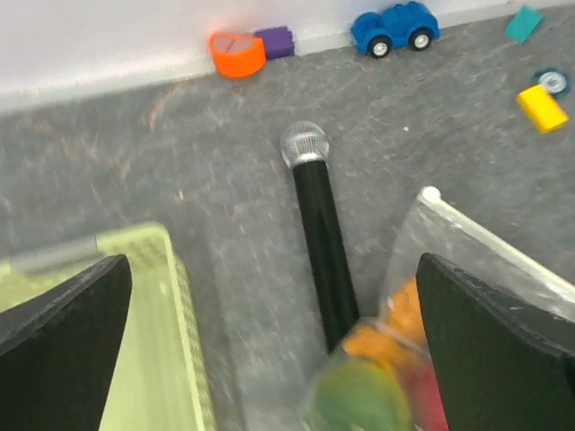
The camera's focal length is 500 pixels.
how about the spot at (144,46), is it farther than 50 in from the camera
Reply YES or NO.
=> NO
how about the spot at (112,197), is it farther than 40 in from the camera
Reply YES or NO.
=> NO
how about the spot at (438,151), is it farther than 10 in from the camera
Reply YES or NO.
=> YES
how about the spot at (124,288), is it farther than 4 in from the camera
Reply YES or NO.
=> YES
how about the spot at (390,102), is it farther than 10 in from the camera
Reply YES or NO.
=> YES
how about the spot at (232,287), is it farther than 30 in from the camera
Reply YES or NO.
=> NO
